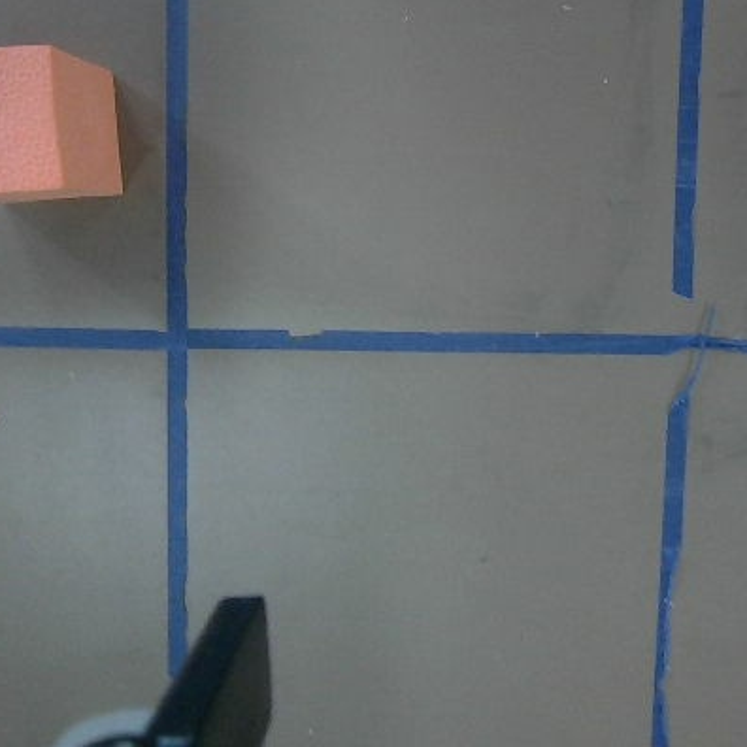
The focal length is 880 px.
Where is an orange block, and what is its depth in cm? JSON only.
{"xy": [14, 119], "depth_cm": 35.6}
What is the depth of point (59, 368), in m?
0.429
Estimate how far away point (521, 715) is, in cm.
44.1
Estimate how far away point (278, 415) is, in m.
0.430
